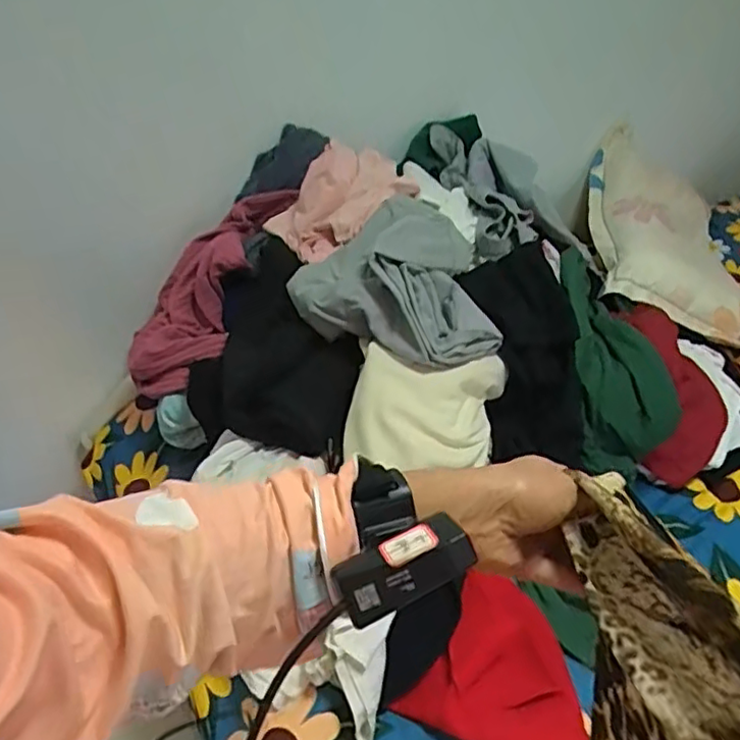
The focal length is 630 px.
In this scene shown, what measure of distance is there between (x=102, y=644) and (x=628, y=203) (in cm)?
158.9

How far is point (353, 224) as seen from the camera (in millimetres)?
1054

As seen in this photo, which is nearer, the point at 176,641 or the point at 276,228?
the point at 176,641

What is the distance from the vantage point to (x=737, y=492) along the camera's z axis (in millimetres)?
1144

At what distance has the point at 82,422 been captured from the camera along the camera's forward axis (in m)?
1.370

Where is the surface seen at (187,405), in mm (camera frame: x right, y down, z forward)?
(-307, 59, 1065)

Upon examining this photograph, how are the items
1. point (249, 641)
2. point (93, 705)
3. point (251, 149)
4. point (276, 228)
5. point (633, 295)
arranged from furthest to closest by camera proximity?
point (633, 295), point (276, 228), point (251, 149), point (249, 641), point (93, 705)

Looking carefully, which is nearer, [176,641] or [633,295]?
[176,641]

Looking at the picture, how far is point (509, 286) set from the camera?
1041 mm

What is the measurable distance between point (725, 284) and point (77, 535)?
5.021 feet

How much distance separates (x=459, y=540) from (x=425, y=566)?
0.021m

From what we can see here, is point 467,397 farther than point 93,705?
Yes

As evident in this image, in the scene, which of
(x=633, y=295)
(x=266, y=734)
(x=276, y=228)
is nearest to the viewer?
(x=266, y=734)

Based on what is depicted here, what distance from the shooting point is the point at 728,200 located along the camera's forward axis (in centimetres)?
215.6

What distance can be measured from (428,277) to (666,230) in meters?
0.837

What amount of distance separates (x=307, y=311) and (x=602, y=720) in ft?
2.036

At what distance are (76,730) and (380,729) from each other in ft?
2.038

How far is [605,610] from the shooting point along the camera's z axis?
0.359 meters

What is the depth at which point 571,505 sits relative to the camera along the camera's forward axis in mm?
382

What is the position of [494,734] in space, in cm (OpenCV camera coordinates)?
(15.5, 45.3, 78.9)

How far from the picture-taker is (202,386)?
1.054 m

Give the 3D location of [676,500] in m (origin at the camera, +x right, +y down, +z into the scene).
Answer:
(0.541, 0.231, 1.119)

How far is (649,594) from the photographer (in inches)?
14.28
